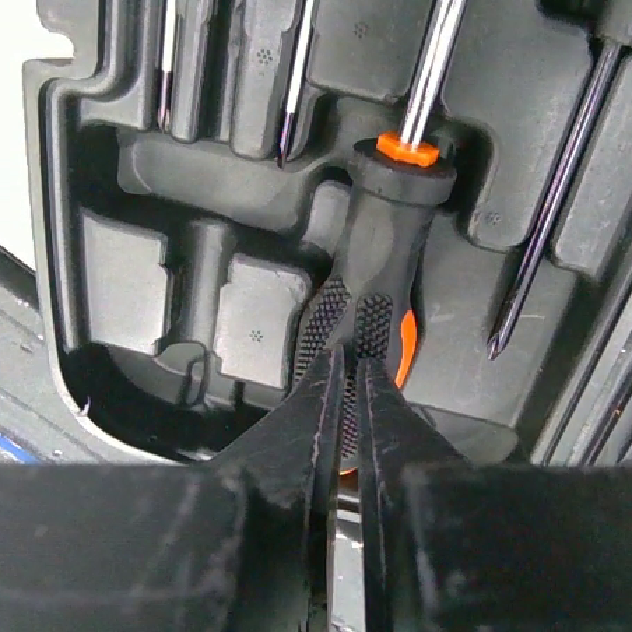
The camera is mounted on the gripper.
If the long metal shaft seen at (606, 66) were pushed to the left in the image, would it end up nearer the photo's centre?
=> Yes
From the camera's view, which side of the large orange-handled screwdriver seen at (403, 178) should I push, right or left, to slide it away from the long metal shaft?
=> Right
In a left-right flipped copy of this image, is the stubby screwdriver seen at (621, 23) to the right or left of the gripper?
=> Left
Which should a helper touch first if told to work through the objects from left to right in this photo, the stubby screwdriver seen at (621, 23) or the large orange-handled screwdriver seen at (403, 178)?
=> The large orange-handled screwdriver
